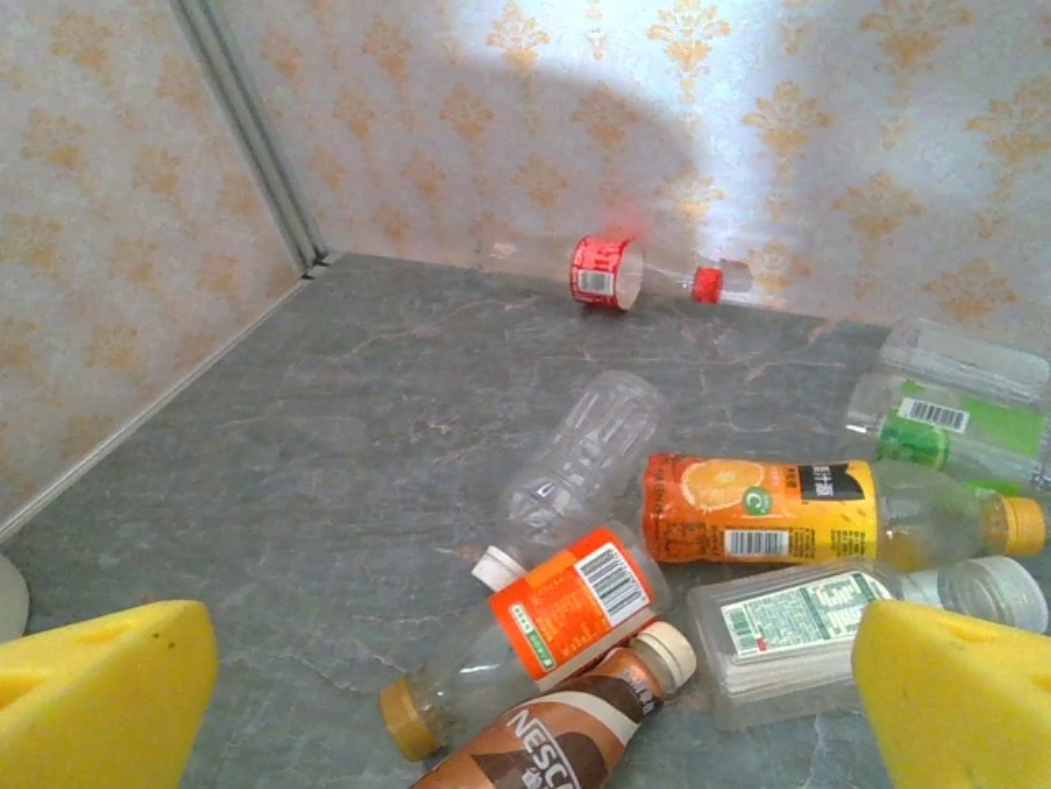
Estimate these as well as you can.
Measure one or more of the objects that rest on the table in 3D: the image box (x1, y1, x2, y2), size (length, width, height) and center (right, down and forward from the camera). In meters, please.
1. clear bottle orange label: [489, 528, 654, 690]; [0.074, 0.046, 0.062]; [0.029, 0.124, 0.345] m

